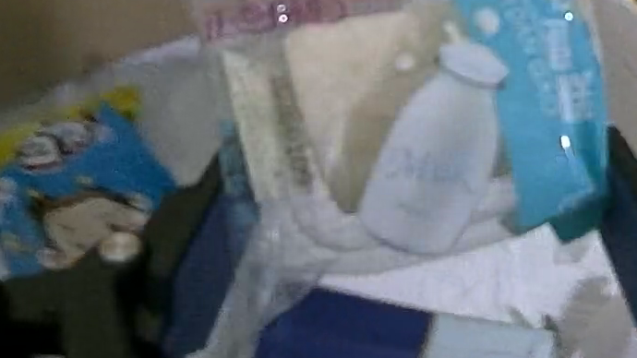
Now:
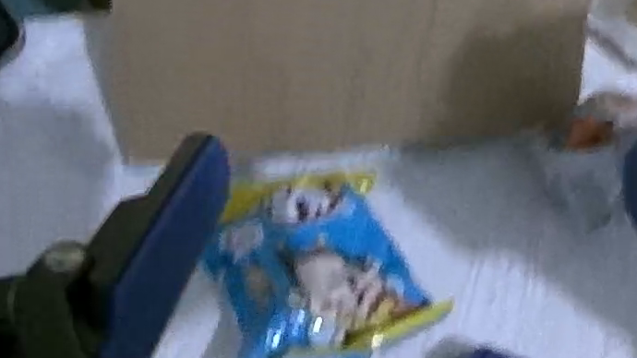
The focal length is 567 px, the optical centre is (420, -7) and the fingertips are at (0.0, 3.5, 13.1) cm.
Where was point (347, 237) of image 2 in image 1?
[111, 171]
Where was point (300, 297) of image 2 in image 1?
[53, 254]
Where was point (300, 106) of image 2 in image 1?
[57, 23]
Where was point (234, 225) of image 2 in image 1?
out of view
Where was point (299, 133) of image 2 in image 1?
[63, 55]
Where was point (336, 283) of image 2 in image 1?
[98, 230]
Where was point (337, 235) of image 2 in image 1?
[99, 171]
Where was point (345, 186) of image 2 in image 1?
[106, 110]
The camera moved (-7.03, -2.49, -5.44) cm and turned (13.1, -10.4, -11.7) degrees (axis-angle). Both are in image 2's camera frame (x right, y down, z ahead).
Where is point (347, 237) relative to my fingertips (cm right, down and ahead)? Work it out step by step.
Match in image 1: (111, 171)
Lens distortion: too large to triangulate
Depth ≈ 25.0 cm
Right of the camera ≈ -3.5 cm
Down from the camera ≈ 11.6 cm
From the fingertips = (right, down, depth) - fingertips = (-3.5, 11.6, 25.0) - (0.0, 3.5, 13.1) = (-3.5, 8.1, 11.9) cm
Would the fingertips close on that exact spot? no
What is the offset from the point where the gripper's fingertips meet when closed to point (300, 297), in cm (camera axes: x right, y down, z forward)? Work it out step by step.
Match in image 1: (53, 254)
Lens distortion: too large to triangulate
Depth ≈ 20.5 cm
Right of the camera ≈ -4.9 cm
Down from the camera ≈ 12.5 cm
From the fingertips = (right, down, depth) - fingertips = (-4.9, 12.5, 20.5) - (0.0, 3.5, 13.1) = (-4.9, 9.0, 7.4) cm
Would the fingertips close on that exact spot? no
